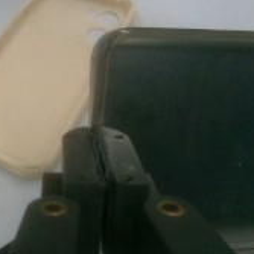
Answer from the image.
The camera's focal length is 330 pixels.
Which would the camera see as farther away: point <122, 251> or the grey case at <233, 139>?
the grey case at <233, 139>

how far away is the grey case at <233, 139> from point <14, 66>
(Unit: cm)
15.5 cm

Give me the direct distance from point <178, 3> to point <8, 69>. (Unit: cm)
15.5 cm

Tell me the distance between the camera and point <149, 207>. (Unit: cm)
7.3 cm

Let me know the depth of point <189, 241>. (Unit: cm)
6.4 cm

How much is the distance from point <122, 251> to point <149, 207> in cm?
1.4 cm

